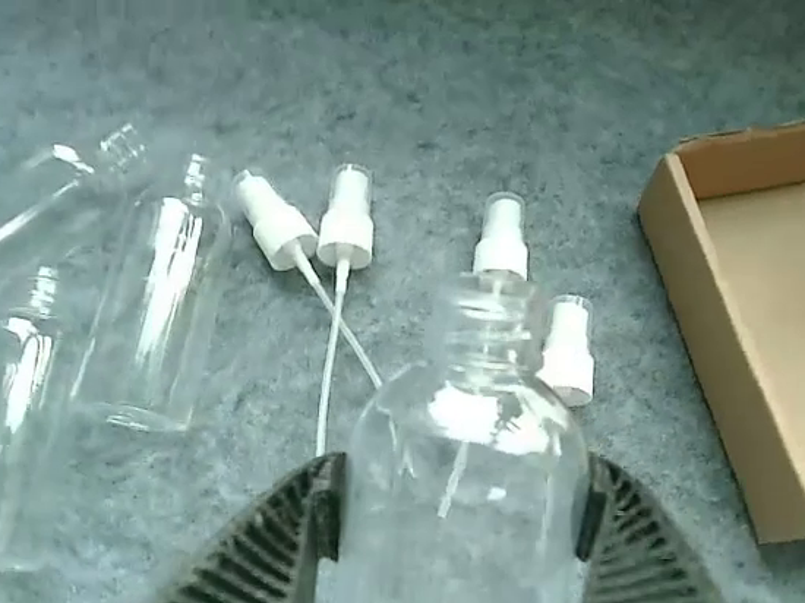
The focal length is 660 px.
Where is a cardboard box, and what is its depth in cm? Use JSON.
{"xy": [698, 293], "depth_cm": 25.4}
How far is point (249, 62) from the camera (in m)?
0.320
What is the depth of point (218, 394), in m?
0.263
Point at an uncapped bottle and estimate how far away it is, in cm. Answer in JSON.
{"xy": [455, 412], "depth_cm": 10.7}
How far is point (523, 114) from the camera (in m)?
0.314
